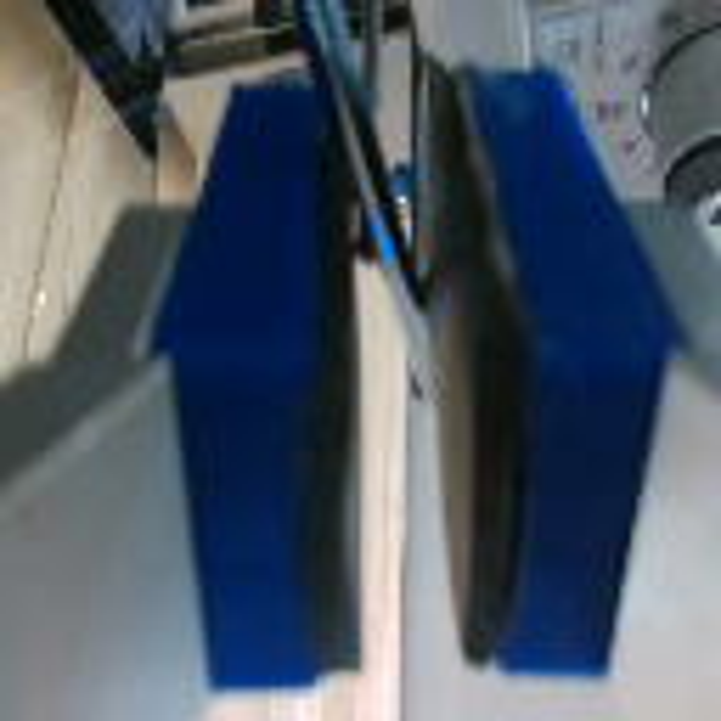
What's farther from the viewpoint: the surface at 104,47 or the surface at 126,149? The surface at 126,149.
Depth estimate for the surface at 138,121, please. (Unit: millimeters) Roughly 212 mm.
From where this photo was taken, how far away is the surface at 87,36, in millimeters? Roughly 190 mm.
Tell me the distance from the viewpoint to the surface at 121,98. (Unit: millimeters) Roughly 208 mm.
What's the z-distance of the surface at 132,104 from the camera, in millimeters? Roughly 209 mm.
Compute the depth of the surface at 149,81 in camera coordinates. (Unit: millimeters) Roughly 210 mm.
